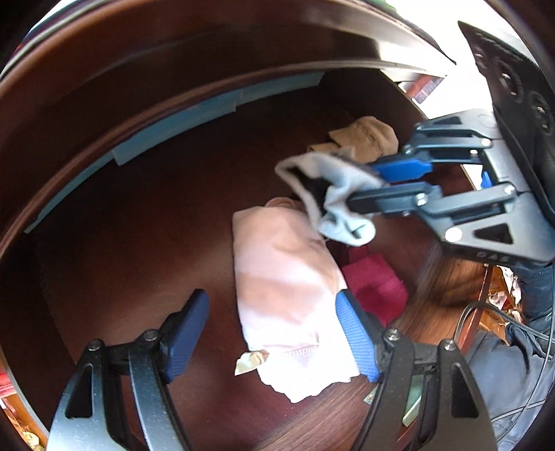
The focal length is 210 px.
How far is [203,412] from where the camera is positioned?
0.395 feet

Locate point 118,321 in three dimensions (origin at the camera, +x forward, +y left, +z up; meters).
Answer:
(0.125, 0.120, -0.066)

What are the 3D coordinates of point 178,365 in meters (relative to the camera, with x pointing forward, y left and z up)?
(0.060, 0.033, -0.046)

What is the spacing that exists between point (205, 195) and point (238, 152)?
5.2 centimetres

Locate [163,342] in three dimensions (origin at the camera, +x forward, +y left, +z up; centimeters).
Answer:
(6.1, 3.8, -3.7)

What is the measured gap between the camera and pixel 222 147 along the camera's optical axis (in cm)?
18.0

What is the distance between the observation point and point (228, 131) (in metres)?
0.186

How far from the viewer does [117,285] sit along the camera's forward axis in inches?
5.20

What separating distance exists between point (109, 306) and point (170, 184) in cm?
11.5

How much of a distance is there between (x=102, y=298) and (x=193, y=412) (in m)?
0.118

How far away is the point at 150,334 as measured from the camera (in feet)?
0.211

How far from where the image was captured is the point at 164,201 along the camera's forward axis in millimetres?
157

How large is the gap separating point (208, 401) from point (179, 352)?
109 millimetres

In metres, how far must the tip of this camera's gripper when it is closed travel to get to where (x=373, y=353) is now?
0.080

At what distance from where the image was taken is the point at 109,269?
0.437ft

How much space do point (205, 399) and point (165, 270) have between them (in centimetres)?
10.8

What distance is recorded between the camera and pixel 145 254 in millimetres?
143

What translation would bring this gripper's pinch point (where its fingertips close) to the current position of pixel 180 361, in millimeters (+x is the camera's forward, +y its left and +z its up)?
(-68, 33, -10)

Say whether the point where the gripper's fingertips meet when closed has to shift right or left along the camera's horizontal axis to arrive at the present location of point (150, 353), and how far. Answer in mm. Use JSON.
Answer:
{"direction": "left", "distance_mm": 41}

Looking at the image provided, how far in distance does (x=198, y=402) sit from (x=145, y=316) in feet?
0.265

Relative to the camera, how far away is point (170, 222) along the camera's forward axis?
154mm
